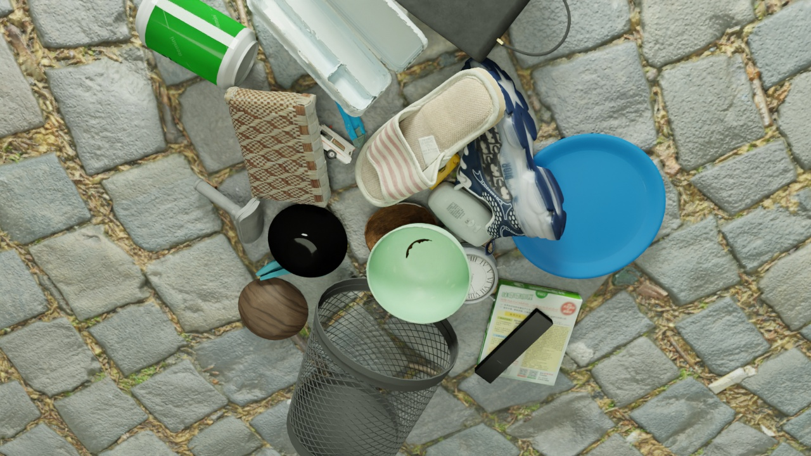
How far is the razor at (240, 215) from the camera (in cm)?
87.9
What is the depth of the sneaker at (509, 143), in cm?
79.8
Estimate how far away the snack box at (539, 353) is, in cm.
94.3
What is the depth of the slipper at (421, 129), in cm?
77.6
